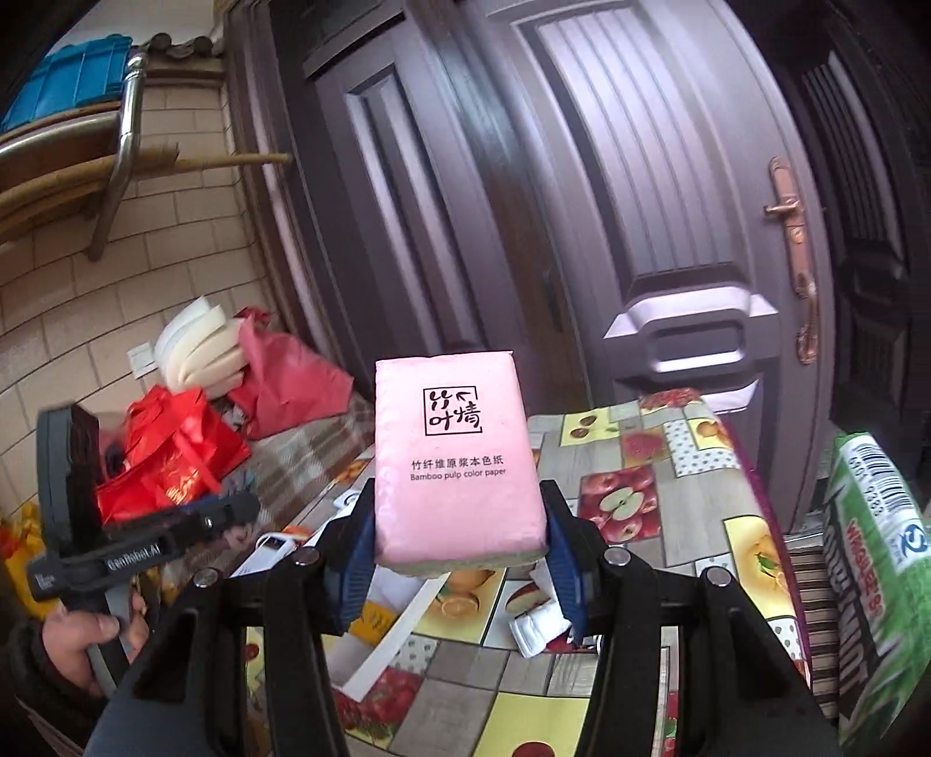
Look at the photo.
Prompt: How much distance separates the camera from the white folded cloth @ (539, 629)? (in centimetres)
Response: Around 30.2 cm.

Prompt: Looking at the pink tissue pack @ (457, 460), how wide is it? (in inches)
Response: 1.8 in, roughly.

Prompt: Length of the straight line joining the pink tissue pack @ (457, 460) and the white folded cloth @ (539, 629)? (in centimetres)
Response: Somewhere around 31.2 cm.

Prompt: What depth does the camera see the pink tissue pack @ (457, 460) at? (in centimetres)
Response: Around 9.8 cm.

